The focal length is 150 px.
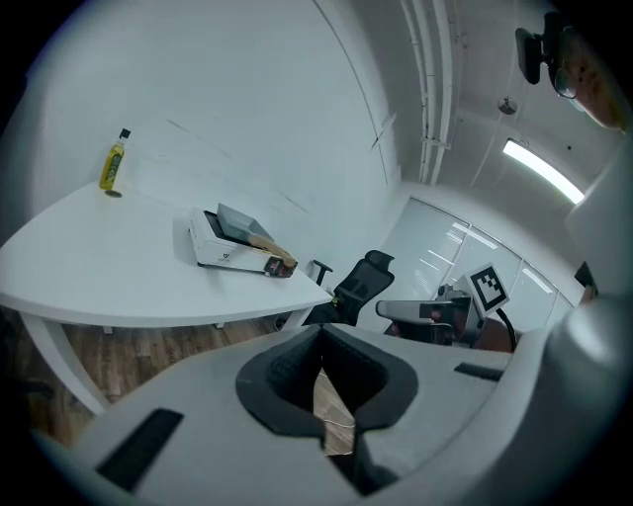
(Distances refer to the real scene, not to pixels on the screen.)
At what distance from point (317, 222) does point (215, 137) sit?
95.7 centimetres

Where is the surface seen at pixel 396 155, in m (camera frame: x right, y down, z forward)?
(1.115, -1.392, 1.787)

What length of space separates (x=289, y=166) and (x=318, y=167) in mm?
260

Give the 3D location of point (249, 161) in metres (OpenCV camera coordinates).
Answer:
(-0.353, -0.466, 0.659)

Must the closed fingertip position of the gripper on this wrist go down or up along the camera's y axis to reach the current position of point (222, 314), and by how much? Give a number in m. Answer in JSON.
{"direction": "down", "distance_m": 0.061}

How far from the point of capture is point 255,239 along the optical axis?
386mm

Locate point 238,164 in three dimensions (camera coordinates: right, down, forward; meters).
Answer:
(-0.395, -0.437, 0.628)

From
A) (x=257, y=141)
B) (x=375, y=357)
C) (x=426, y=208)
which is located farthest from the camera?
(x=426, y=208)

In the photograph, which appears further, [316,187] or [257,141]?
[316,187]

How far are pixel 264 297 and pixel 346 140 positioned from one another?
1.285m

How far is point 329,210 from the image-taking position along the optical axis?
1320 millimetres

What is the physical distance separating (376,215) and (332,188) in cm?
121.6

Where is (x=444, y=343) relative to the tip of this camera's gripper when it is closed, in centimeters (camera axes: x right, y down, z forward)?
(16.5, 7.2, 3.9)

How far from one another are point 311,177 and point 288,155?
0.244 metres

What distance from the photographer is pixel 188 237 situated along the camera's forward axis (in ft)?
1.238

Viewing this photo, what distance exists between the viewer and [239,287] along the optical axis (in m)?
0.341

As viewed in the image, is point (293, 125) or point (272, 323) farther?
point (272, 323)

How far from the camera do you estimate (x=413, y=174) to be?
2.250 metres

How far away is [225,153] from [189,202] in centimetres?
27.9

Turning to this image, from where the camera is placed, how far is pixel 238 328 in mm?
1087

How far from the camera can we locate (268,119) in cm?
59.3

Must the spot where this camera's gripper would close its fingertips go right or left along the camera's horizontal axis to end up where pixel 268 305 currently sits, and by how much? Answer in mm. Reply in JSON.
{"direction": "left", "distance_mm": 129}

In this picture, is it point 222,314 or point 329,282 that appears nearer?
point 222,314

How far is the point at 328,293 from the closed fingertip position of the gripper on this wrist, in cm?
147.8

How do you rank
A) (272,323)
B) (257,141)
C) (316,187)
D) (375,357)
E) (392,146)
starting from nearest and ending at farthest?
(375,357), (257,141), (316,187), (272,323), (392,146)

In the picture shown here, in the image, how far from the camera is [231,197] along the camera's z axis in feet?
2.254

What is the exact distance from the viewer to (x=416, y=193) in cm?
219.9
